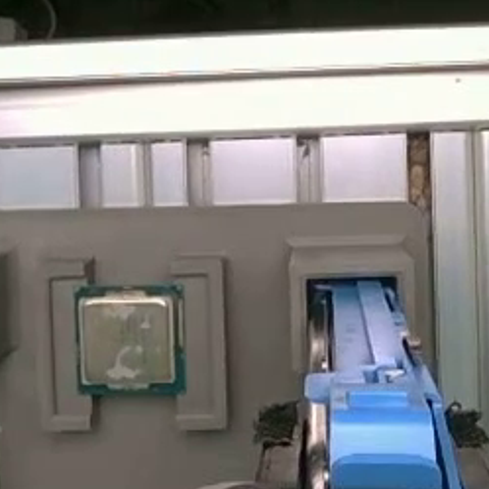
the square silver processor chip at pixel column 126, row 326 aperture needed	1.3 in
